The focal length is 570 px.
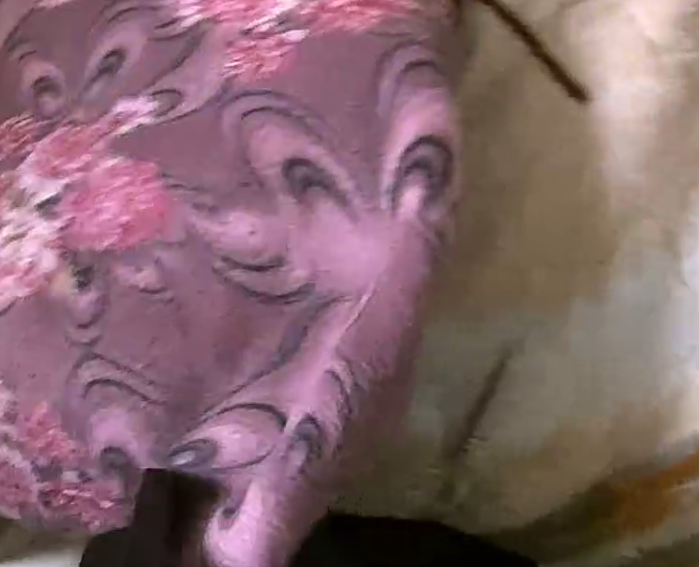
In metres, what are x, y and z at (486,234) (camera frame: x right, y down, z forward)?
(0.032, -0.011, 0.128)

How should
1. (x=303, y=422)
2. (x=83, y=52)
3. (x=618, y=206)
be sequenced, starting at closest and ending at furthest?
(x=303, y=422) < (x=618, y=206) < (x=83, y=52)

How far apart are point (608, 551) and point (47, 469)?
0.470 feet

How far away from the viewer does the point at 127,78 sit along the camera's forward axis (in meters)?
0.133

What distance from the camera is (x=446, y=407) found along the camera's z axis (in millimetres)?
134

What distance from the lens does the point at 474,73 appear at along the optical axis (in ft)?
0.422

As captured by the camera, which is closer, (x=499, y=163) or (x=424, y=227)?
(x=424, y=227)

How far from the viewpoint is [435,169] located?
0.343 feet

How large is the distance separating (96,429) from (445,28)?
11.9 centimetres

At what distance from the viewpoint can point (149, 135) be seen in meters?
0.126

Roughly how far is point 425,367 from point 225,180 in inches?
2.47

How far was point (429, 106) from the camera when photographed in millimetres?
107

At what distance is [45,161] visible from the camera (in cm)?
13.1

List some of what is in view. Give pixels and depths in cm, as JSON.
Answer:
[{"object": "cream leaf blanket", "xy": [661, 258], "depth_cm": 11.8}]

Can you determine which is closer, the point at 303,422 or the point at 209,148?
the point at 303,422

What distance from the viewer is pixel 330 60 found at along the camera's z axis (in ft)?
0.379

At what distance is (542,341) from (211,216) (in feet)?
0.255

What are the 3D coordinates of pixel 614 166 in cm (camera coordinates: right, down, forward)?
(6.2, -2.7, 12.0)
